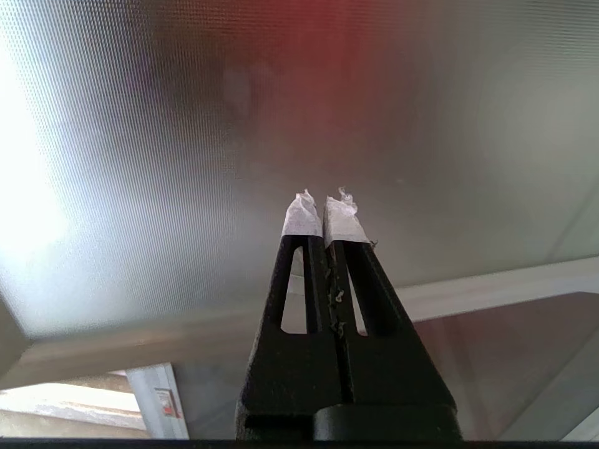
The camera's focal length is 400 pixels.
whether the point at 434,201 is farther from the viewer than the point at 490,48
Yes.
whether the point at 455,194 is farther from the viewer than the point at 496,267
No.
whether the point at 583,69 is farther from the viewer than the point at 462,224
No.
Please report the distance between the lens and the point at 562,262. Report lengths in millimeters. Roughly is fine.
339 millimetres.
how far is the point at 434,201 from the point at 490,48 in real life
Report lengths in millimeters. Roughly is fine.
108 millimetres.
